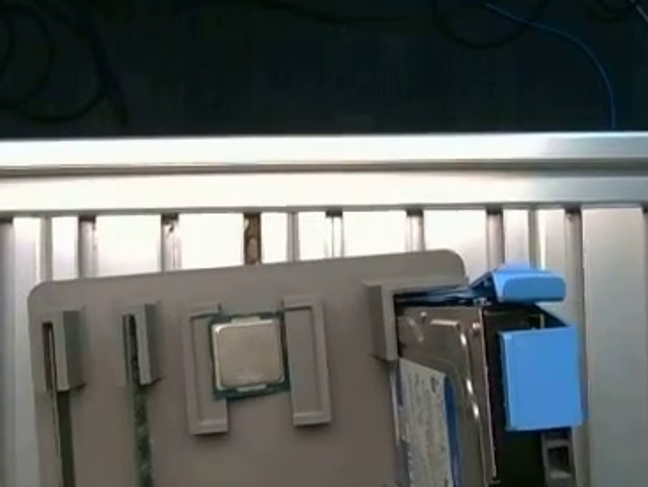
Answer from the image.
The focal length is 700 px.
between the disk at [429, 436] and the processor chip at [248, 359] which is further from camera The processor chip
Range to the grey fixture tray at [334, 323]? ~329 mm
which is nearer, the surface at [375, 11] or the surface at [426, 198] The surface at [426, 198]
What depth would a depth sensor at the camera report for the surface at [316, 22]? ~1204 mm
